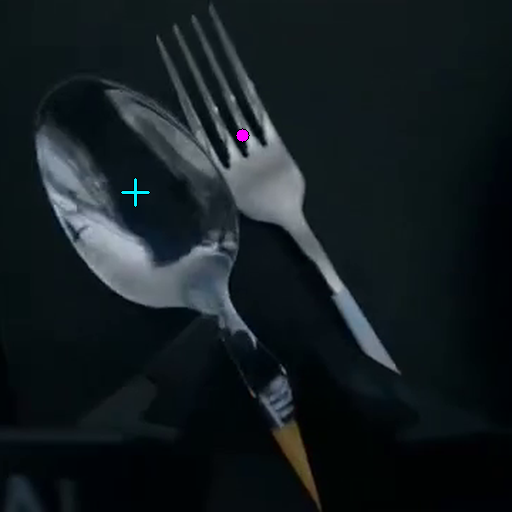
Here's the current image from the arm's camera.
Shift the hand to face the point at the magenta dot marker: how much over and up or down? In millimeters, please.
4 to the left, then 45 up
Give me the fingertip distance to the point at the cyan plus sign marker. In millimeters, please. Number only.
46
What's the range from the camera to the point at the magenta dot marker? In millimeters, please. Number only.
121
